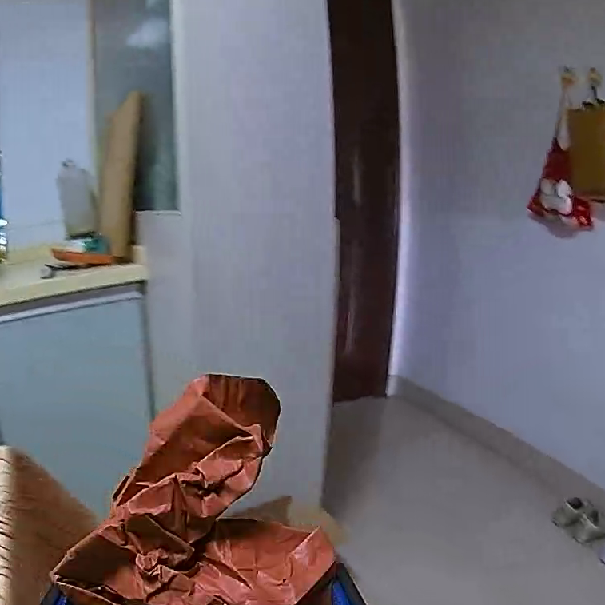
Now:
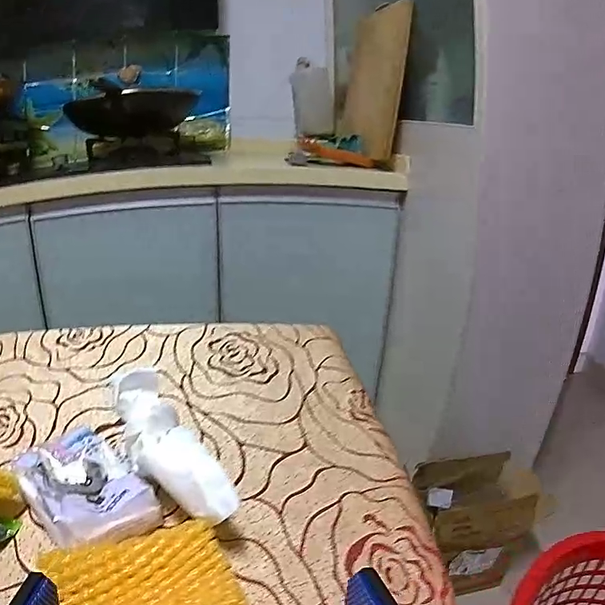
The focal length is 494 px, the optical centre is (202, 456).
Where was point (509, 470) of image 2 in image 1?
[294, 511]
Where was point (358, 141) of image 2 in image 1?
[101, 240]
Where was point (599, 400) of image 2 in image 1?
[418, 414]
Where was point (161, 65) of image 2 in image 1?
out of view
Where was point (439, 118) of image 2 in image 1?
[161, 206]
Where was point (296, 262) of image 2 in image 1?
[54, 367]
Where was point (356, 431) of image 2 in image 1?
out of view
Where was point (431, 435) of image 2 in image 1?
hidden
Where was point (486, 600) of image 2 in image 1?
out of view
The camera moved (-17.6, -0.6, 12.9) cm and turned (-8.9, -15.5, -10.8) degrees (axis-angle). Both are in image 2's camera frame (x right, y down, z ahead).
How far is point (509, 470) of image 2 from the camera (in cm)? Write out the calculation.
In image 1: (294, 511)
Lens distortion: too large to triangulate
Depth ≈ 94.0 cm
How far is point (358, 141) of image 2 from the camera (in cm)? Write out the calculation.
In image 1: (101, 240)
Lens distortion: too large to triangulate
Depth ≈ 86.9 cm
